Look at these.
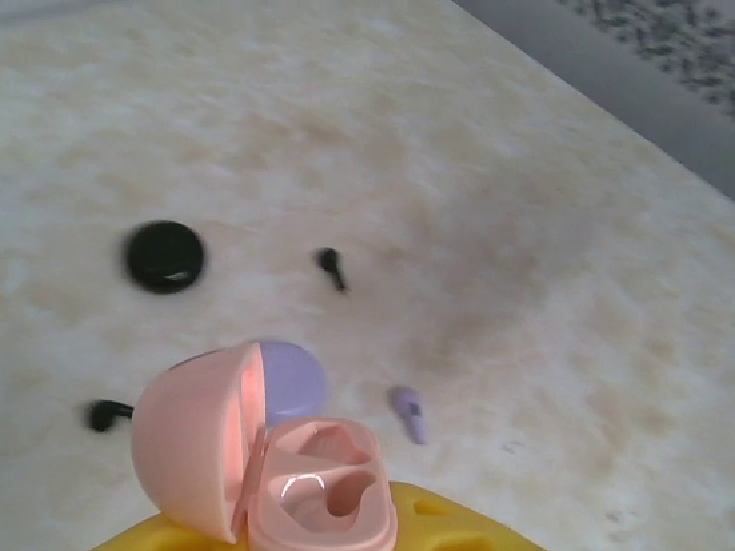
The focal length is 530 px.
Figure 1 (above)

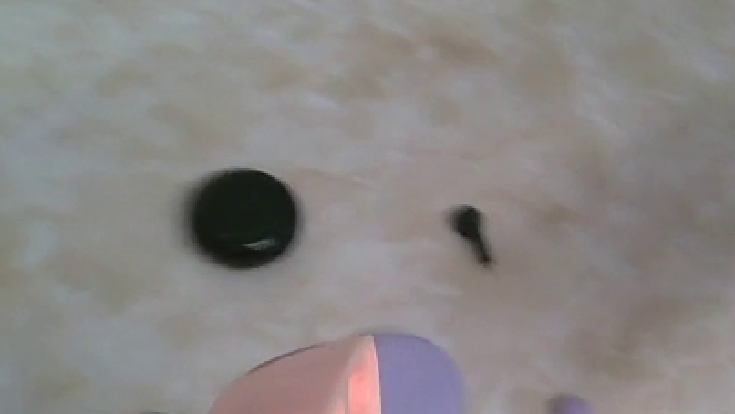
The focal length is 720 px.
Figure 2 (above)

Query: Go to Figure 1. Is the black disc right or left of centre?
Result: left
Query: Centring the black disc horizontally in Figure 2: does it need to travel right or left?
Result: right
